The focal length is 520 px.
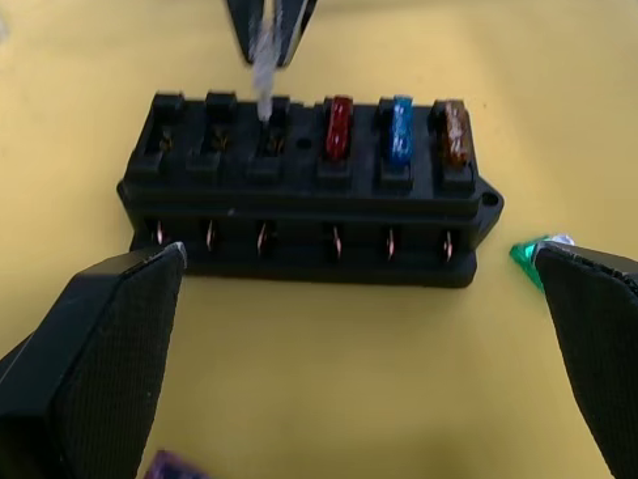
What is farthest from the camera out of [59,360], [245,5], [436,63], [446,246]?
[436,63]

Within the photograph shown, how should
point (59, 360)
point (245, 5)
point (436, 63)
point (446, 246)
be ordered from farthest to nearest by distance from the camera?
point (436, 63) → point (446, 246) → point (245, 5) → point (59, 360)

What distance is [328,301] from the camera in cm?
13.7

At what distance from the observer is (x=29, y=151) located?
0.560 feet

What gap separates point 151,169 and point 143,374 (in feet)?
0.201

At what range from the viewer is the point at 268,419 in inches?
4.56

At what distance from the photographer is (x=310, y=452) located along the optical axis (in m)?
0.112

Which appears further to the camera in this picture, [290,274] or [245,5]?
[290,274]

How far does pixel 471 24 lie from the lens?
0.207 meters

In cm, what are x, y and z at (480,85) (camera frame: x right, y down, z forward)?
(5.8, -5.5, 18.3)

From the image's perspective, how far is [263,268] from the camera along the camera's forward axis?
135 millimetres

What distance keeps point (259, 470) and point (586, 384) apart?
6.6 centimetres

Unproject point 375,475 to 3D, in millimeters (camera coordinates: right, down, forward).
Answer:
(12, 49, 108)

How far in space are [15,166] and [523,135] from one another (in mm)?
168

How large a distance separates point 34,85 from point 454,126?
159mm

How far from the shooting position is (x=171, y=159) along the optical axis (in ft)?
0.432

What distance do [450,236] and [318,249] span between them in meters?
0.034

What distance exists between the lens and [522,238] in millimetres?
145

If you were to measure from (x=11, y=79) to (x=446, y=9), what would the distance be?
0.178 m

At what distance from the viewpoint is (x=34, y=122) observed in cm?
17.9

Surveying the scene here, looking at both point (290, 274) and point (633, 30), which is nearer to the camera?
point (290, 274)

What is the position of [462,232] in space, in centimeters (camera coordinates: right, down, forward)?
(3.5, -0.2, 12.6)
